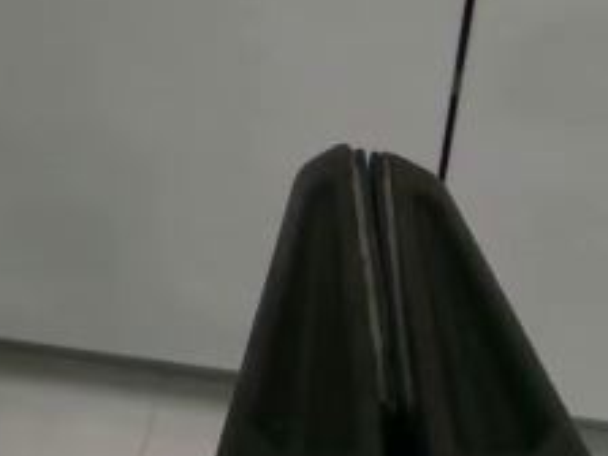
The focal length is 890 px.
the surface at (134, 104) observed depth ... 50.8cm
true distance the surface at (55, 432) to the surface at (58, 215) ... 27.7cm
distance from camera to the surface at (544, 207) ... 53.5cm
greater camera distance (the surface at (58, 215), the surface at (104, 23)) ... the surface at (58, 215)
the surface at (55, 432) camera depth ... 79.8cm
